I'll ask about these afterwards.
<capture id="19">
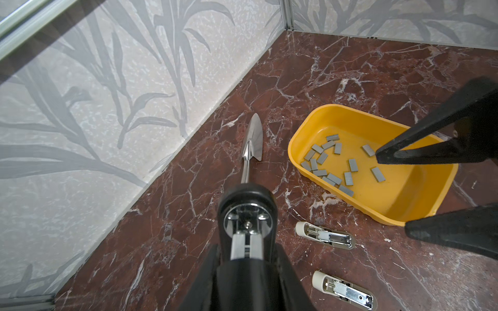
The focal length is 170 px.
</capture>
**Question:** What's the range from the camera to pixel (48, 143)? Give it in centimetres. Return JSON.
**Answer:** {"result_cm": 38.8}

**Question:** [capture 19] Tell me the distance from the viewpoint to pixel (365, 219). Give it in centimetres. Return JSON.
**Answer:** {"result_cm": 32.4}

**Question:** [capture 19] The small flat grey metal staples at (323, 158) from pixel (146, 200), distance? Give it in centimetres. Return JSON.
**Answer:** {"result_cm": 51.1}

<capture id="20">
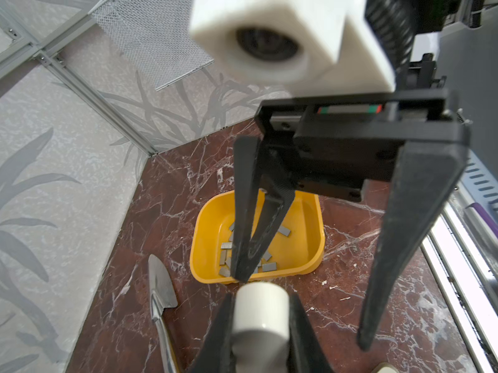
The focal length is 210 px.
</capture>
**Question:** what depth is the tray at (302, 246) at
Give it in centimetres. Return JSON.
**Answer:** {"result_cm": 37.3}

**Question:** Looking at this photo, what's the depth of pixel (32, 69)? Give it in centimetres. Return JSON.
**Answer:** {"result_cm": 58.5}

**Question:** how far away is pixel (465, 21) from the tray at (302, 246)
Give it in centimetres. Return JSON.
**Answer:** {"result_cm": 64.1}

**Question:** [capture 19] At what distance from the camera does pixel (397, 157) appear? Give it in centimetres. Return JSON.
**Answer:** {"result_cm": 15.5}

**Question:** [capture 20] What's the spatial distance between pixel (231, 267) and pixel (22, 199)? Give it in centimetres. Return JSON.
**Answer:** {"result_cm": 63.4}

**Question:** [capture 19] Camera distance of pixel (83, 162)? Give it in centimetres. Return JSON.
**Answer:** {"result_cm": 44.6}

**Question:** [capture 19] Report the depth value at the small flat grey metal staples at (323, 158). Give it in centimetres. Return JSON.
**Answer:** {"result_cm": 39.6}

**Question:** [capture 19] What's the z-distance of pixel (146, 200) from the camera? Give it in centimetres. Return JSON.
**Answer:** {"result_cm": 53.2}

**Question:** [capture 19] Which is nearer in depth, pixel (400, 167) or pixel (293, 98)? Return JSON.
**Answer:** {"result": "pixel (400, 167)"}

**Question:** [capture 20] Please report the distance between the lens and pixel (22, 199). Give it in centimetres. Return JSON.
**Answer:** {"result_cm": 51.1}

